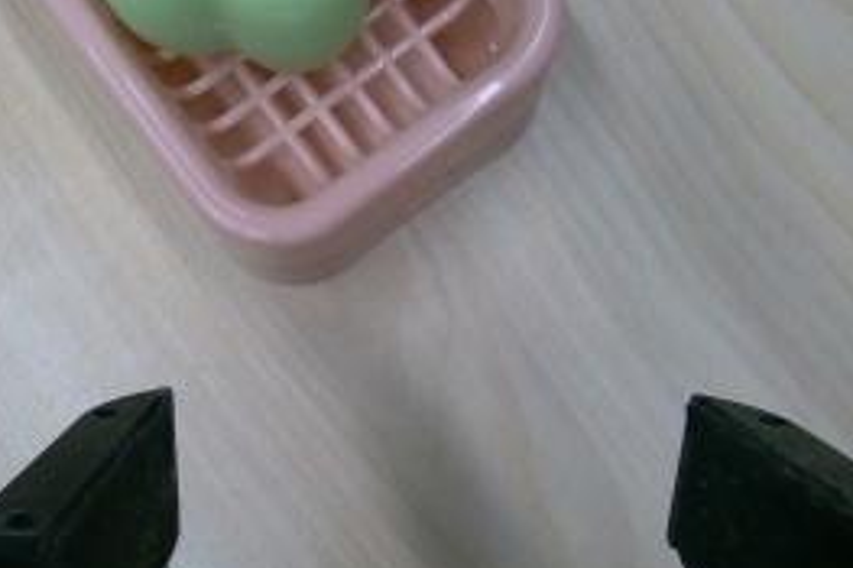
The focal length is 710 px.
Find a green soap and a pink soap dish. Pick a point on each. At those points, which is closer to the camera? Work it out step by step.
Green soap: at (293, 30), depth ~ 12.3 cm
Pink soap dish: at (306, 157), depth ~ 15.1 cm
Comparison: 12.3 < 15.1
Answer: green soap
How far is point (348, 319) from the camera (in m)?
0.17
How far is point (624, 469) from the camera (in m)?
0.16
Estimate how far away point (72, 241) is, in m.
0.17
